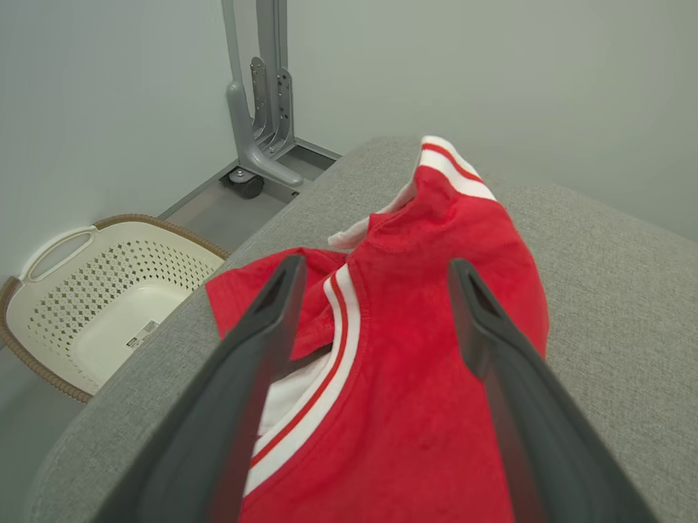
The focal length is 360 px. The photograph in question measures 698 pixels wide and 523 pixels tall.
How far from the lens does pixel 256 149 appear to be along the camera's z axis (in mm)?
728

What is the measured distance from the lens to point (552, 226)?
0.293m

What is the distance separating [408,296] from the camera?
166 millimetres

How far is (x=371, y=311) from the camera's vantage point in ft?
0.554

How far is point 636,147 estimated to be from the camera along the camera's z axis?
0.501 metres

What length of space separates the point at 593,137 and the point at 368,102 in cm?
36.1

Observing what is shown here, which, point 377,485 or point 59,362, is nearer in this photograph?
point 377,485

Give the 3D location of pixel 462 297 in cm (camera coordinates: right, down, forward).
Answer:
(3.0, 1.0, 9.4)

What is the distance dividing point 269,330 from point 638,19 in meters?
0.576

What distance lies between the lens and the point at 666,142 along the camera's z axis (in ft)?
1.576

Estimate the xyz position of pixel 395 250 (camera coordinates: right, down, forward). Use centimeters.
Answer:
(2.0, -0.5, 15.0)

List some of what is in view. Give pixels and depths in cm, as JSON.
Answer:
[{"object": "garment", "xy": [403, 319], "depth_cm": 16.9}, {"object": "cream perforated laundry basket", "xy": [96, 305], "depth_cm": 55.4}]

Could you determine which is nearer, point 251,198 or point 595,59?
point 595,59

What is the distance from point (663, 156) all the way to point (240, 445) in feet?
2.236

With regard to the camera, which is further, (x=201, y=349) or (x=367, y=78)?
(x=367, y=78)

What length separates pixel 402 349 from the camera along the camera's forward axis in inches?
6.60

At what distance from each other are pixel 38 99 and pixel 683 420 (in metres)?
0.646

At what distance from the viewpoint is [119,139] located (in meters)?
0.501
